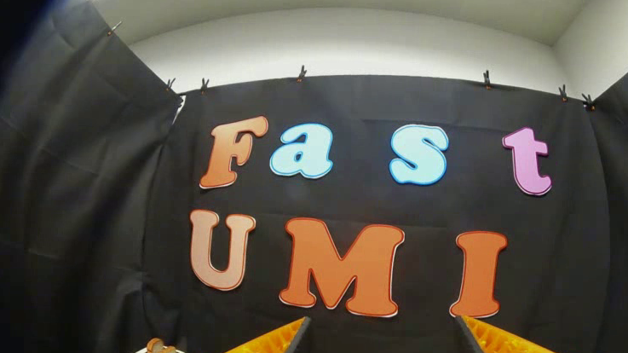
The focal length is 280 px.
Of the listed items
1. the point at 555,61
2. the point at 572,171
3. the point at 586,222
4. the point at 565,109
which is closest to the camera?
the point at 586,222

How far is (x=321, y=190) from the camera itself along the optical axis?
862 mm

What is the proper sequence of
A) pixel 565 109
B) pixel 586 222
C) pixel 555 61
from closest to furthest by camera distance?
pixel 586 222
pixel 565 109
pixel 555 61

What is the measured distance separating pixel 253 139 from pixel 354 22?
1.214 metres

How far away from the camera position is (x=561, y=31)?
1140mm

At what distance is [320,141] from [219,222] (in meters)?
0.470

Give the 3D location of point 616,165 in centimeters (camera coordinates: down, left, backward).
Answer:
(-8.6, -98.9, -51.8)

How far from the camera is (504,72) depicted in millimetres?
1284

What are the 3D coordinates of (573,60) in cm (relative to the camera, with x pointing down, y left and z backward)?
(-99.9, -160.6, -108.4)

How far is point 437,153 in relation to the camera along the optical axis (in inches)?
31.76

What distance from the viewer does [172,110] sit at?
1.205 metres

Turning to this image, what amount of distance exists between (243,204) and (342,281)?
17.34 inches

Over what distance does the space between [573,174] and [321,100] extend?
0.968 meters

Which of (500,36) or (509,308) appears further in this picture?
(500,36)

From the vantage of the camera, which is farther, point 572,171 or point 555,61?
point 555,61

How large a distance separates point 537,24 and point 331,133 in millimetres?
1836

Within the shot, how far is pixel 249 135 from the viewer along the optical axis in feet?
3.413

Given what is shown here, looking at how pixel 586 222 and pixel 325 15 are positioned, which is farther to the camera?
pixel 325 15

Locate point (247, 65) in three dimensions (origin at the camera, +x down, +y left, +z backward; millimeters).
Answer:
(-760, 436, -1533)

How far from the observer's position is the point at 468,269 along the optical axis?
652 millimetres

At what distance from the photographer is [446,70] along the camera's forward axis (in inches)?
52.59

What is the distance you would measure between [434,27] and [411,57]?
42.5cm

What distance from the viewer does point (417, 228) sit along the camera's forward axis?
73.5 cm
